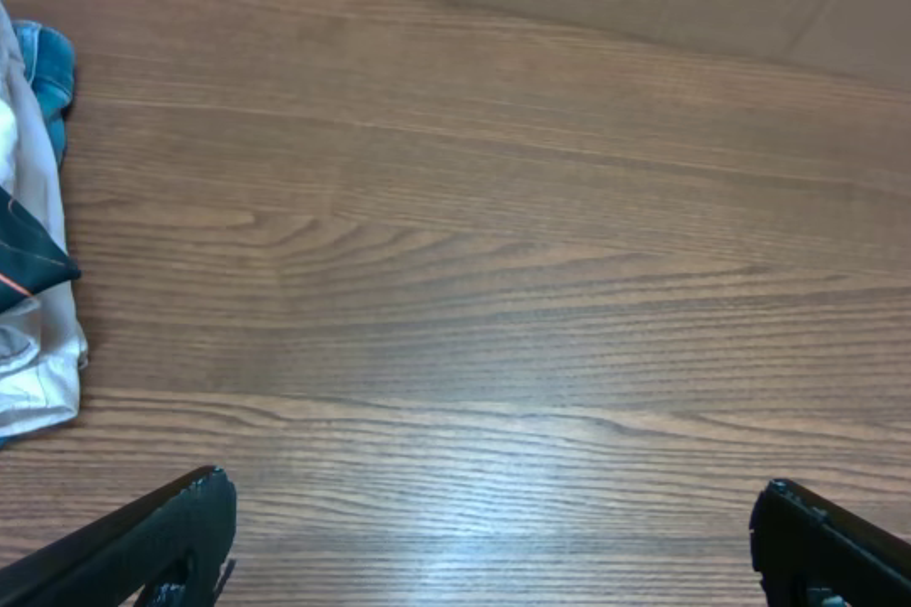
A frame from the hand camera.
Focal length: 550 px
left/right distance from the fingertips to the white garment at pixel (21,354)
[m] 0.216 left
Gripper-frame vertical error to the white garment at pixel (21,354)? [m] 0.056 down
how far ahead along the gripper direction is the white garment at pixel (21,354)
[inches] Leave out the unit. 5.5
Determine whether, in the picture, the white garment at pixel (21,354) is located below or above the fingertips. above
